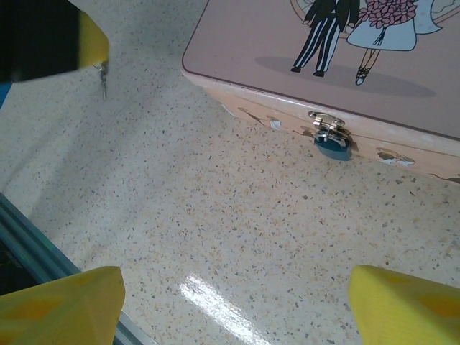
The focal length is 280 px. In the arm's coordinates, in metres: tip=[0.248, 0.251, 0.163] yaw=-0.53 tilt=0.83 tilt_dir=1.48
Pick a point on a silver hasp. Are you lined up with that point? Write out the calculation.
Silver hasp: pixel (325, 121)
Spot straight below the gripper: (313, 264)
Offset right in the picture: about 0.027 m
Offset up in the picture: about 0.087 m
Picture right, in the arm's axes = (cos(yaw), sin(yaw)) = (cos(-0.53), sin(-0.53)) = (0.863, -0.506)
Picture up, in the arm's axes = (-sin(yaw), cos(yaw)) = (0.506, 0.863)
Move = offset right * picture right + offset up * picture up = 0.027 * (0.863, -0.506) + 0.087 * (0.506, 0.863) = (0.067, 0.061) m
Target = tip + move = (0.248, 0.251) + (0.067, 0.061) = (0.315, 0.312) m
Distance to move = sqrt(0.067^2 + 0.061^2) = 0.091 m
Lined up (within 0.02 m)? 0.091 >= 0.02, so no
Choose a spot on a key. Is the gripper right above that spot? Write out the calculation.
Key: pixel (103, 80)
Spot straight below the gripper: (313, 264)
Offset right in the picture: about -0.264 m
Offset up in the picture: about 0.241 m
Picture right, in the arm's axes = (cos(yaw), sin(yaw)) = (cos(-0.53), sin(-0.53)) = (0.863, -0.506)
Picture up, in the arm's axes = (-sin(yaw), cos(yaw)) = (0.506, 0.863)
Move = offset right * picture right + offset up * picture up = -0.264 * (0.863, -0.506) + 0.241 * (0.506, 0.863) = (-0.106, 0.342) m
Target = tip + move = (0.248, 0.251) + (-0.106, 0.342) = (0.142, 0.593) m
Distance to move = sqrt((-0.106)^2 + 0.342^2) = 0.358 m
Lined up (within 0.02 m)? 0.358 >= 0.02, so no
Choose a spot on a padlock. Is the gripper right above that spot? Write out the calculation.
Padlock: pixel (332, 146)
Spot straight below the gripper: (313, 264)
Offset right in the picture: about 0.026 m
Offset up in the picture: about 0.082 m
Picture right, in the arm's axes = (cos(yaw), sin(yaw)) = (cos(-0.53), sin(-0.53)) = (0.863, -0.506)
Picture up, in the arm's axes = (-sin(yaw), cos(yaw)) = (0.506, 0.863)
Move = offset right * picture right + offset up * picture up = 0.026 * (0.863, -0.506) + 0.082 * (0.506, 0.863) = (0.064, 0.058) m
Target = tip + move = (0.248, 0.251) + (0.064, 0.058) = (0.312, 0.309) m
Distance to move = sqrt(0.064^2 + 0.058^2) = 0.086 m
Lined up (within 0.02 m)? 0.086 >= 0.02, so no
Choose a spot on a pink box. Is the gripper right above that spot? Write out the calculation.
Pink box: pixel (273, 43)
Spot straight below the gripper: (313, 264)
Offset right in the picture: about 0.000 m
Offset up in the picture: about 0.142 m
Picture right, in the arm's axes = (cos(yaw), sin(yaw)) = (cos(-0.53), sin(-0.53)) = (0.863, -0.506)
Picture up, in the arm's axes = (-sin(yaw), cos(yaw)) = (0.506, 0.863)
Move = offset right * picture right + offset up * picture up = 0.000 * (0.863, -0.506) + 0.142 * (0.506, 0.863) = (0.072, 0.123) m
Target = tip + move = (0.248, 0.251) + (0.072, 0.123) = (0.320, 0.374) m
Distance to move = sqrt(0.072^2 + 0.123^2) = 0.143 m
Lined up (within 0.02 m)? 0.143 >= 0.02, so no
